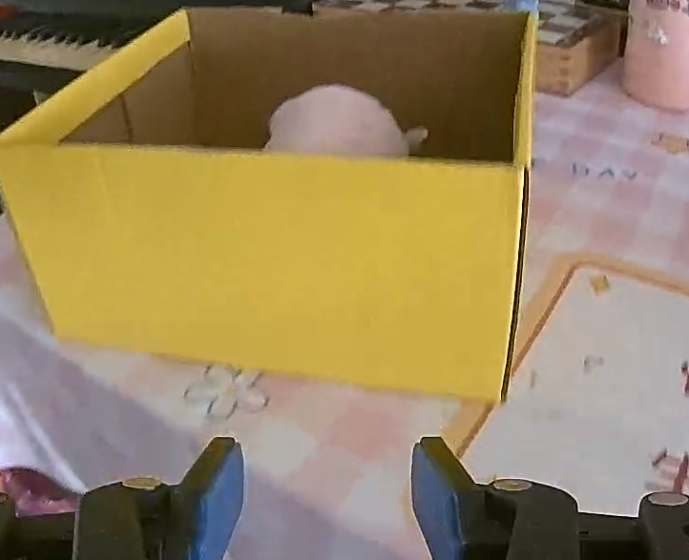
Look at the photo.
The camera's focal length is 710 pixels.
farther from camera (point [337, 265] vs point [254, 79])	point [254, 79]
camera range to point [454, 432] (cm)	30
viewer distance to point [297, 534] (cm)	29
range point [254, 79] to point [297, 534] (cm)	31
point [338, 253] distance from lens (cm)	28
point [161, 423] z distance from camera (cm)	32
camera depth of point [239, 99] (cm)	48
